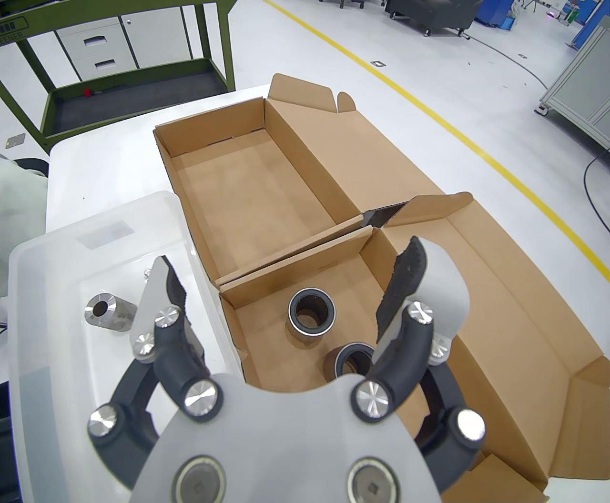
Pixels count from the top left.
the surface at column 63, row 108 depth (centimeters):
80
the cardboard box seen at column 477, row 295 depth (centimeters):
31
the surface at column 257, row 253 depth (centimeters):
35
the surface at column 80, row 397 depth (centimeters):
25
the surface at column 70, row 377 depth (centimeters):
26
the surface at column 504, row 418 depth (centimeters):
21
